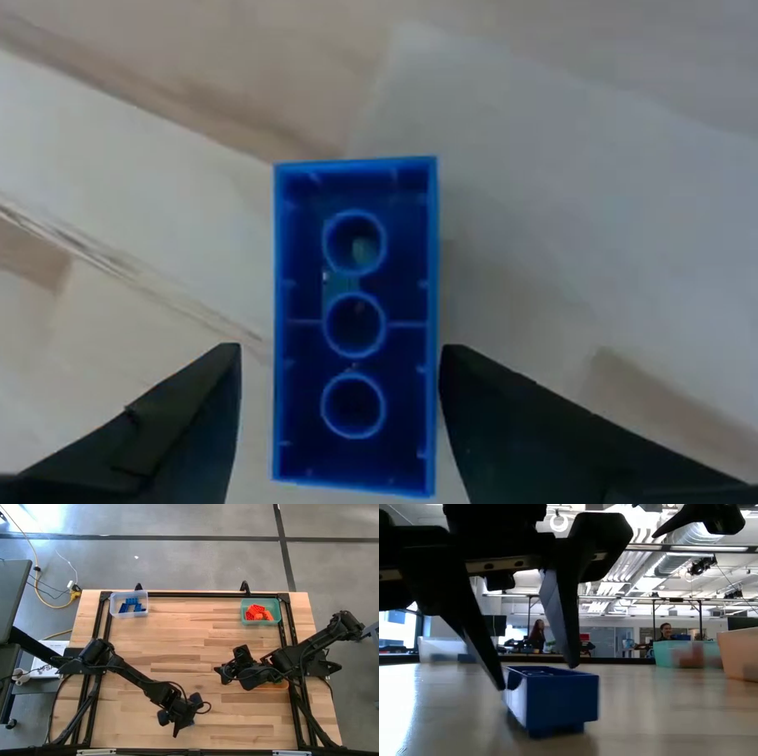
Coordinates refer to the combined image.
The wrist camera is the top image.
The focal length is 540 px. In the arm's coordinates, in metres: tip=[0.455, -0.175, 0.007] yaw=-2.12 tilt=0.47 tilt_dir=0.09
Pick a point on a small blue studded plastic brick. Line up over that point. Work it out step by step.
Small blue studded plastic brick: pixel (357, 343)
Going straight down, the gripper lands at: (349, 372)
Offset right in the picture ≈ 0.004 m
Offset up in the picture ≈ 0.007 m
Picture right, in the arm's axes = (cos(yaw), sin(yaw)) = (cos(-2.12), sin(-2.12)) = (-0.522, -0.853)
Picture up, in the arm's axes = (-sin(yaw), cos(yaw)) = (0.853, -0.522)
Move = offset right × picture right + offset up × picture up = 0.004 × (-0.522, -0.853) + 0.007 × (0.853, -0.522) = (0.004, -0.007) m
Target = tip + move = (0.455, -0.175) + (0.004, -0.007) = (0.459, -0.182) m
Distance to move = √(0.004² + (-0.007)²) = 0.008 m
Lined up before moving (within 0.02 m)? 0.008 < 0.02, so yes
